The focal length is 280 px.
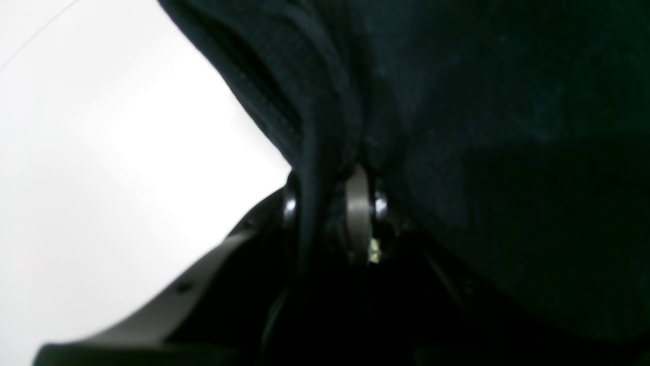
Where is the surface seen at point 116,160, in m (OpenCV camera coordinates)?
(-0.153, -0.018, 0.195)

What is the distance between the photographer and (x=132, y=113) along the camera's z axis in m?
0.188

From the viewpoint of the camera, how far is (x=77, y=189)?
20.9cm

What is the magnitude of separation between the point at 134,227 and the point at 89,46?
130mm

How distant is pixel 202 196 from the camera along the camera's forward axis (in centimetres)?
18.3

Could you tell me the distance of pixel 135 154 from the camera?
190 mm

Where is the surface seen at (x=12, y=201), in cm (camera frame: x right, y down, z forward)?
(-27.0, 1.3, 22.8)

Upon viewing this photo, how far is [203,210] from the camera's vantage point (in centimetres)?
18.4

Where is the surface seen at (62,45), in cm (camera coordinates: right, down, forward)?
(-19.2, -10.1, 19.4)

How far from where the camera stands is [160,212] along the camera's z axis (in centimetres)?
19.0

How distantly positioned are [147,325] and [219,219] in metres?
0.140

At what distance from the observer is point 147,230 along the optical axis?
195 millimetres

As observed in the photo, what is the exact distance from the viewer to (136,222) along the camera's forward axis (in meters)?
0.197

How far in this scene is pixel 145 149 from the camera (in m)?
0.188
